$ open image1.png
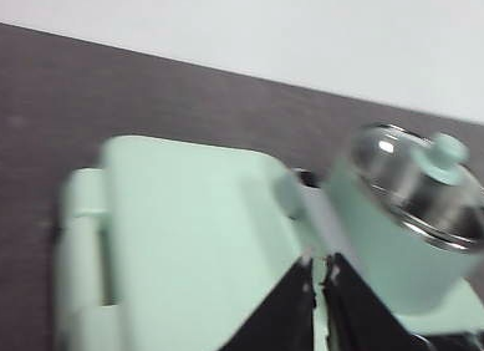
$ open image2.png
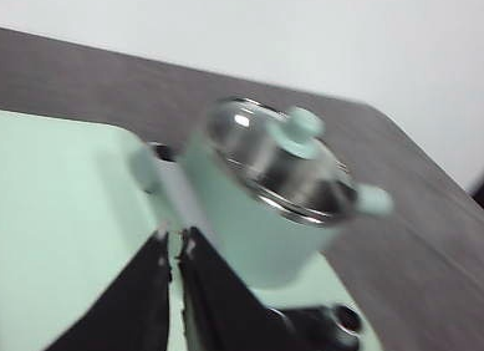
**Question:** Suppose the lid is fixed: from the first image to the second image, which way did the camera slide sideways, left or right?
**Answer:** right

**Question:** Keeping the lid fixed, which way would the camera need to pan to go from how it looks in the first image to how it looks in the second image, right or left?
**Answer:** right

